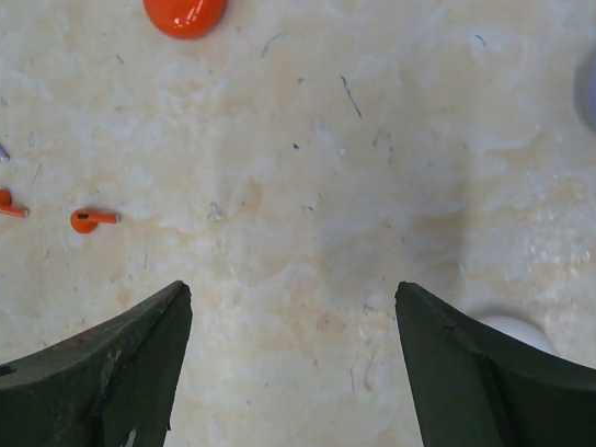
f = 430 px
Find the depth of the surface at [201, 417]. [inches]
About 10.3 inches.
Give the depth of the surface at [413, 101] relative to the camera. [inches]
About 8.3 inches.
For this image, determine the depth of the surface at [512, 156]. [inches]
About 7.8 inches.
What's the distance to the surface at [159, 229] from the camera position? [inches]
About 10.5 inches.
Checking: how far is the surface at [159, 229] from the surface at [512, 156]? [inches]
About 7.9 inches.
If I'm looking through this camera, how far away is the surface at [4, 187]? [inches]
About 12.3 inches.
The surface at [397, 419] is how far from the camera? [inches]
About 8.7 inches.
